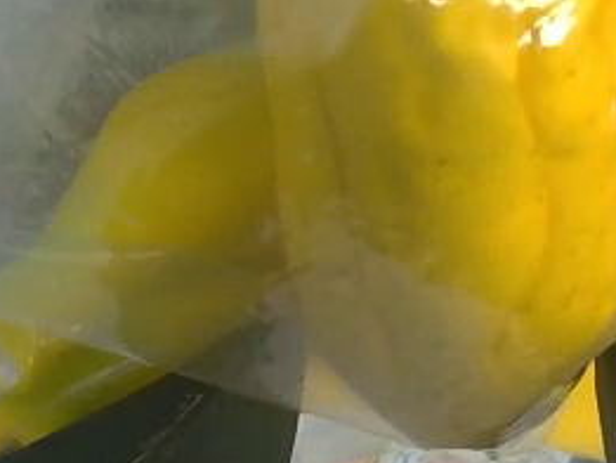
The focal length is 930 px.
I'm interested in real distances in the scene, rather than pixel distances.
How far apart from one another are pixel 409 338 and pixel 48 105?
0.072 m

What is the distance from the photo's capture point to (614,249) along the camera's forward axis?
10.5 centimetres

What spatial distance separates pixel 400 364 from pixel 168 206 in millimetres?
36

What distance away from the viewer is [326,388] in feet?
0.406

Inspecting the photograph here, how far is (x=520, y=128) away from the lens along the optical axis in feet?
0.306

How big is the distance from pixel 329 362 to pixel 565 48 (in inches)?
2.03

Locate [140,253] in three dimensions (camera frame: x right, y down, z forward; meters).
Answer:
(-0.021, 0.003, 0.124)

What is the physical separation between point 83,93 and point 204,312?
4.6cm

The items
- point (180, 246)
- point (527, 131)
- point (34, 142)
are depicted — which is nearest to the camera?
point (527, 131)

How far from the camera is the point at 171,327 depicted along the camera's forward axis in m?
0.127

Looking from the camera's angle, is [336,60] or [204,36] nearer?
[336,60]

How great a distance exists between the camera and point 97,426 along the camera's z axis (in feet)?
0.321

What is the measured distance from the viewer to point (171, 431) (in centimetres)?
9.6

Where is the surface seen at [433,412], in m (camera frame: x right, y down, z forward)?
(0.016, 0.023, 0.115)

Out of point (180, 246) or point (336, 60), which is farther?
point (180, 246)

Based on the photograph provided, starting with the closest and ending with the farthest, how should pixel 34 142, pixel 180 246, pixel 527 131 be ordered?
pixel 527 131, pixel 180 246, pixel 34 142

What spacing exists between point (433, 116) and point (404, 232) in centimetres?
1.4

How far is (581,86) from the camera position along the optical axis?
0.304ft

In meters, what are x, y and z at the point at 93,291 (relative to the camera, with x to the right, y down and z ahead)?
(-0.028, 0.008, 0.128)

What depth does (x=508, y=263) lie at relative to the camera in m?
0.101

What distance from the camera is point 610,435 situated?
127 millimetres
